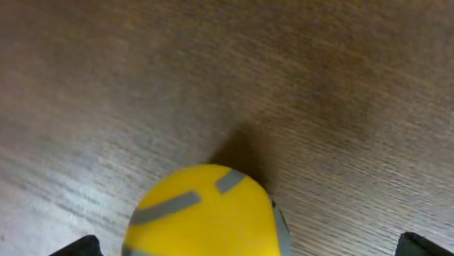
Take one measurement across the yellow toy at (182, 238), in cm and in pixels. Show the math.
Real size: about 5.3 cm
Edge pixels: (125, 238), (288, 238)
Size in the image = 288 - 125 = 163 px
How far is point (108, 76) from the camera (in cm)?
13.9
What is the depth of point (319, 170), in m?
0.130
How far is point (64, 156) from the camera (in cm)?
15.3
